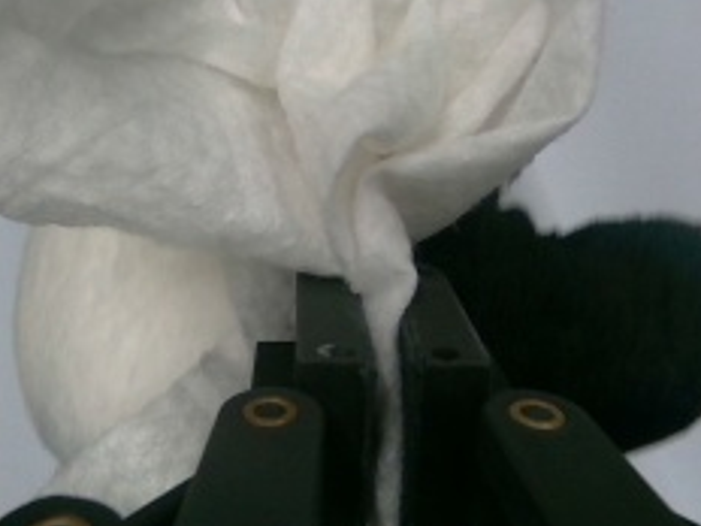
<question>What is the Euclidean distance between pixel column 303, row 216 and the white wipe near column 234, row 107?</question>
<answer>2.4cm.</answer>
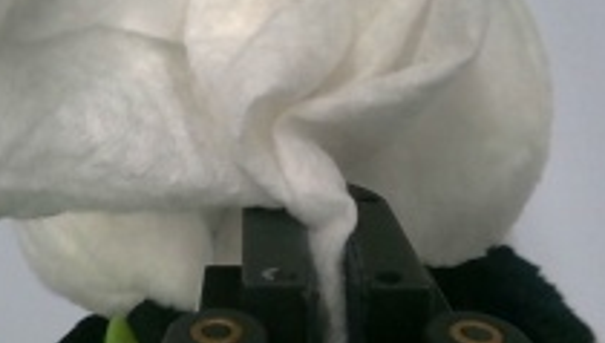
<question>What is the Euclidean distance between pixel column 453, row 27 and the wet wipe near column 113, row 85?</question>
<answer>5.3cm.</answer>
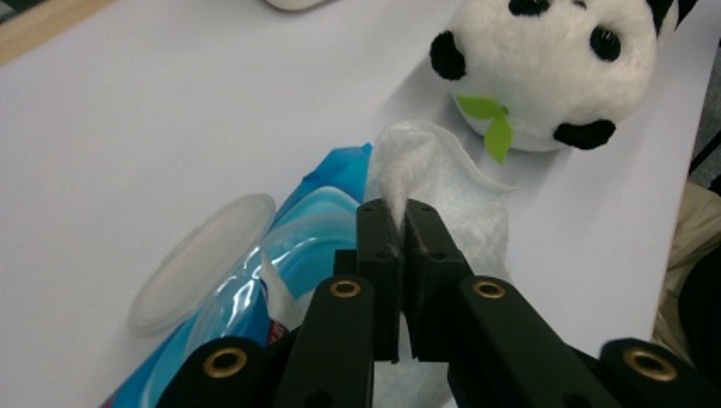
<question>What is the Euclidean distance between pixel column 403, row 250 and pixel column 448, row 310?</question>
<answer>2.2cm.</answer>
